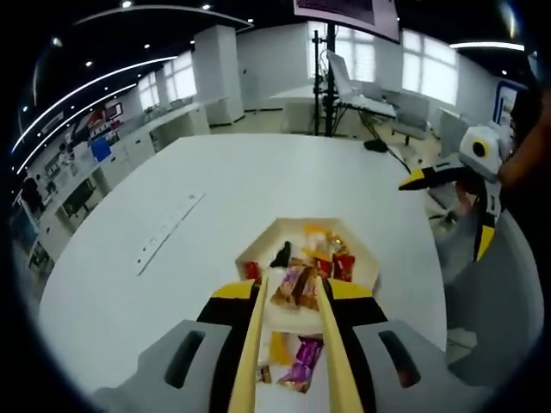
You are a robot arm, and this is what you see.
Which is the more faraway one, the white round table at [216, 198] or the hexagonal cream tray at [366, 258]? That would be the white round table.
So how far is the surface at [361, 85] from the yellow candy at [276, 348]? About 4616 mm.
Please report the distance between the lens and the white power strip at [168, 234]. Somewhere near 351 mm.
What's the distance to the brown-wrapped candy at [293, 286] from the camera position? Close to 234 mm.
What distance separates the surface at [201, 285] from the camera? Approximately 263 mm.
